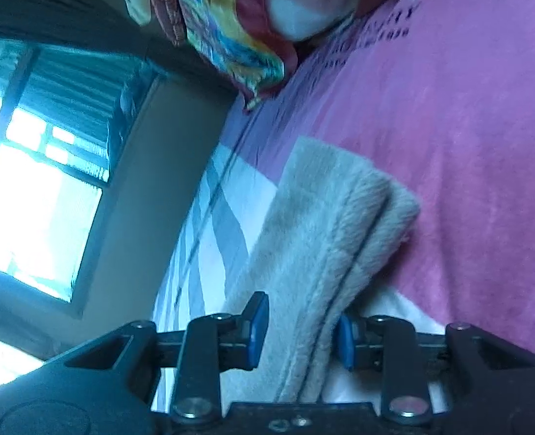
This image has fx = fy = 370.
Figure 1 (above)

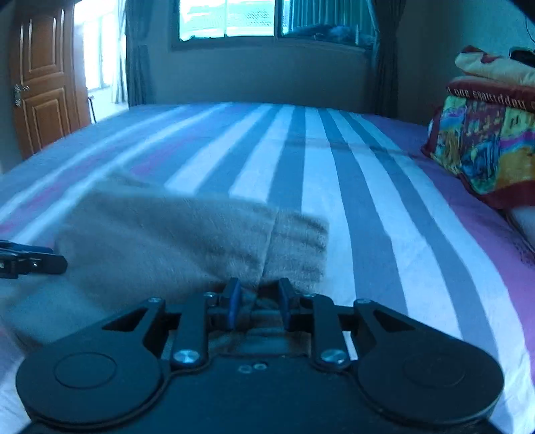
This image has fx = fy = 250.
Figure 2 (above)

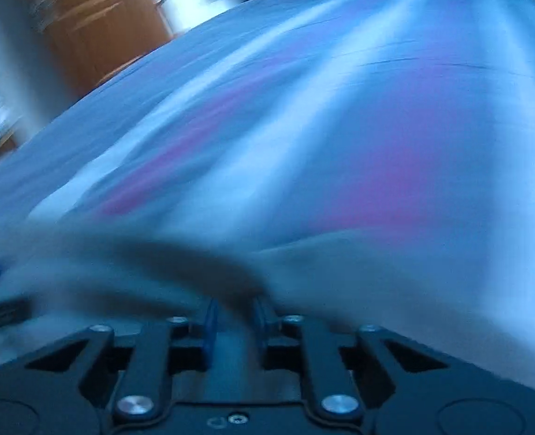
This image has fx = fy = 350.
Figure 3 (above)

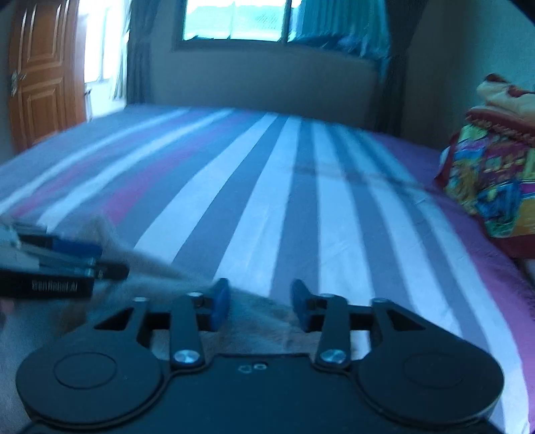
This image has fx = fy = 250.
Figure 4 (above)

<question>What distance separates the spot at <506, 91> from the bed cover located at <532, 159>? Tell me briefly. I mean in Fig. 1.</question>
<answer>Roughly 1.5 in in a straight line.</answer>
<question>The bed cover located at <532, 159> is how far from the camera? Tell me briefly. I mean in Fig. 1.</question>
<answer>The depth is 3.8 in.</answer>
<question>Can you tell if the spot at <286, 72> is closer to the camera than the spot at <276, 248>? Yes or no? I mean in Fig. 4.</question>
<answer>no</answer>
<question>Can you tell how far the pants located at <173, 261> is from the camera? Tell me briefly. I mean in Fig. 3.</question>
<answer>The camera is 6.1 in from the pants located at <173, 261>.</answer>
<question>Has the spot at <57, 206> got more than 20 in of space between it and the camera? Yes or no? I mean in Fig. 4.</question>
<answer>no</answer>
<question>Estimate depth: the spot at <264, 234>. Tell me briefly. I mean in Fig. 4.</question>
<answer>Depth: 11.3 in.</answer>
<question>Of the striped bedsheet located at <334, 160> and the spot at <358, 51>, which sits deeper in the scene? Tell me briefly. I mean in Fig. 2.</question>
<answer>Looks like the spot at <358, 51>.</answer>
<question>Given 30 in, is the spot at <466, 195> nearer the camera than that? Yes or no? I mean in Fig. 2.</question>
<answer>yes</answer>
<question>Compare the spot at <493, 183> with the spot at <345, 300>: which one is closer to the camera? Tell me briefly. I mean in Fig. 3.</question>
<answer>The spot at <345, 300>.</answer>
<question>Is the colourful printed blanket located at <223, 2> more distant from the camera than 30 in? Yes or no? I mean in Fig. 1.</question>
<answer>no</answer>
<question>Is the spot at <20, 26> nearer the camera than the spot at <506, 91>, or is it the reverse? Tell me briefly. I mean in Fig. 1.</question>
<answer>the spot at <506, 91></answer>
